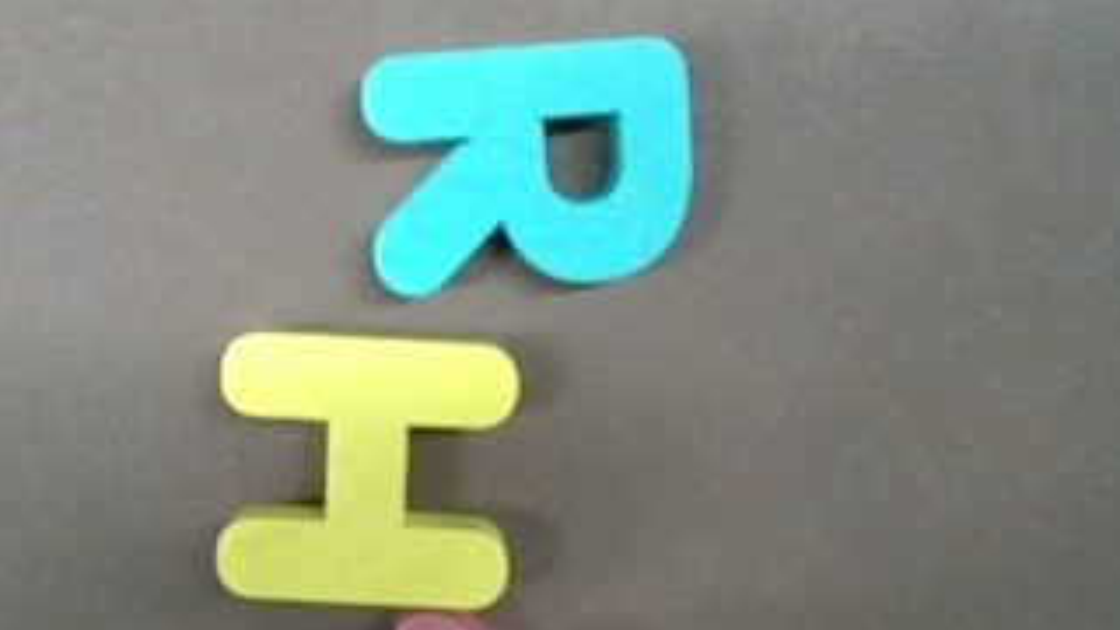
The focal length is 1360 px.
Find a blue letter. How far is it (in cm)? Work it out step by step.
Location: (491, 103)
Opposite edges: (430, 173), (692, 153)
Span in the image = √((692 − 430)² + (173 − 153)²) = 263 px
Actual span ≈ 2.7 cm
Distance from the camera = focal length × actual span ÷ span in the image = 1360 × 2.7 ÷ 263 = 14.0 cm
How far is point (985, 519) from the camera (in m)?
0.154
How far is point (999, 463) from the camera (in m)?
0.153
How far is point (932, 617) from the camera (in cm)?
15.5
